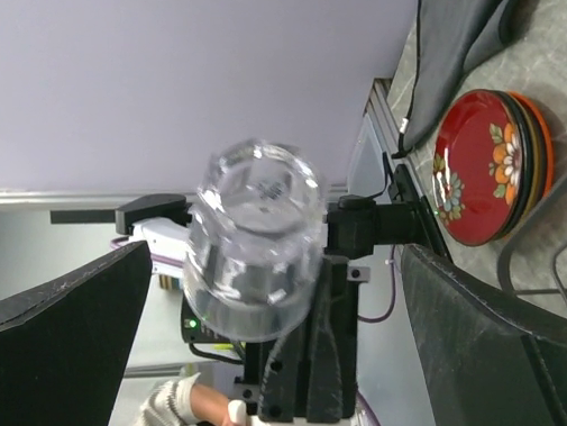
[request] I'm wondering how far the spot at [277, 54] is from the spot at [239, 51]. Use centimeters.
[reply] 7
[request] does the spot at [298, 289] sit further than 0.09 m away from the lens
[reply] Yes.
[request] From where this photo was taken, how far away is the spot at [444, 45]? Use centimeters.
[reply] 56
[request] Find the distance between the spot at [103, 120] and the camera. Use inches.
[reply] 33
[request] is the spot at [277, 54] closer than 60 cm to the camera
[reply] No.
